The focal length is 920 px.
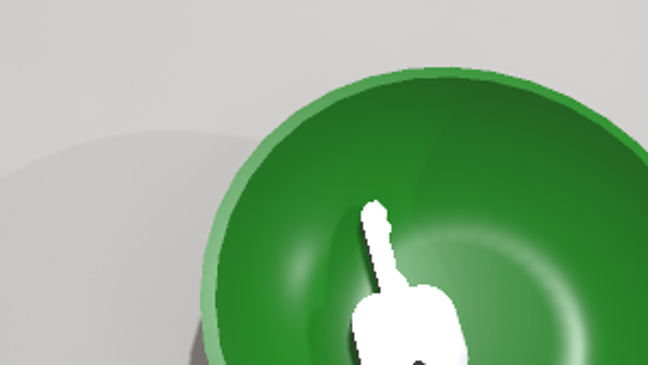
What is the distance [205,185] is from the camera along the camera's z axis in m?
0.236

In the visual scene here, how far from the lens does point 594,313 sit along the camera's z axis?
0.728ft

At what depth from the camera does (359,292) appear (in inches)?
8.71

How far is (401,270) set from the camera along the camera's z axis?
225mm

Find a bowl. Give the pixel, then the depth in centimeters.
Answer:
[533, 298], 22.5 centimeters

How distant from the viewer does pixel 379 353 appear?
0.680 feet

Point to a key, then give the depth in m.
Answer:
(403, 324), 0.211 m

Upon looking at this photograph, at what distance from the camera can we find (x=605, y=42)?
272 mm
